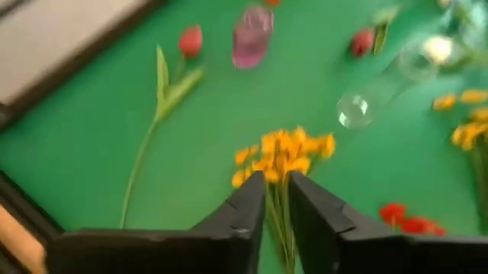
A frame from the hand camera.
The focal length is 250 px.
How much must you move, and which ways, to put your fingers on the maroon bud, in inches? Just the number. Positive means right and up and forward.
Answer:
[+7.4, +2.9, +14.0]
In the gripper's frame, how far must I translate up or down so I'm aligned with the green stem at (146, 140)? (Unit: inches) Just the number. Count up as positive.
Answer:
-2.8
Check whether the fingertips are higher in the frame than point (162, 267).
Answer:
yes
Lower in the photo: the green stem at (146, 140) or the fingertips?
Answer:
the fingertips
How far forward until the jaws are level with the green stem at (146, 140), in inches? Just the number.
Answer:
9.6
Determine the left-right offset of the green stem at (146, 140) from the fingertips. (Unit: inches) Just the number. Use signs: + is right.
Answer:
-6.2
